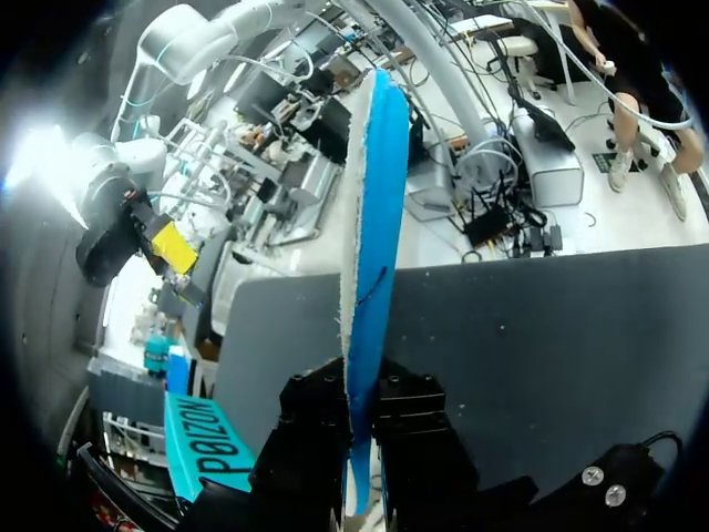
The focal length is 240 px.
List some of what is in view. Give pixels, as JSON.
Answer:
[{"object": "insole", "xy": [371, 222]}]

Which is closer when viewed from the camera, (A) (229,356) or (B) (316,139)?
(A) (229,356)

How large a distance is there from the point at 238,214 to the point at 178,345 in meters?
2.19

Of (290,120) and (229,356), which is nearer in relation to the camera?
(229,356)

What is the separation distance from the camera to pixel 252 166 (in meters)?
1.77

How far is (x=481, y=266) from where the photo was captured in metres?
0.21

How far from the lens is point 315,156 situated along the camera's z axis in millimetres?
1871

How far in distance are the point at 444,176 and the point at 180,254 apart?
935 millimetres

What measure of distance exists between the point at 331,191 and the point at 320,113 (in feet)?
2.34

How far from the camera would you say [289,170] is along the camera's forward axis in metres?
1.76

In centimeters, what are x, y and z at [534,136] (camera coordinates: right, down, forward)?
(66.2, -51.7, 59.2)

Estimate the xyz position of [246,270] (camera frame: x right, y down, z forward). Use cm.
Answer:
(-67.4, -1.1, 127.1)

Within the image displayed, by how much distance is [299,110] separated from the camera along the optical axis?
5.795ft

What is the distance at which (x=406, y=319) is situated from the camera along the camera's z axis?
24.2 cm

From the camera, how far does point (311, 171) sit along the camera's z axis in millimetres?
1817

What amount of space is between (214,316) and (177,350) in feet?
1.68

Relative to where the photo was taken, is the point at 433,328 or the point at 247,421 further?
the point at 247,421

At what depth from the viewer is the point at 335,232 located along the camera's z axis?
1.72m
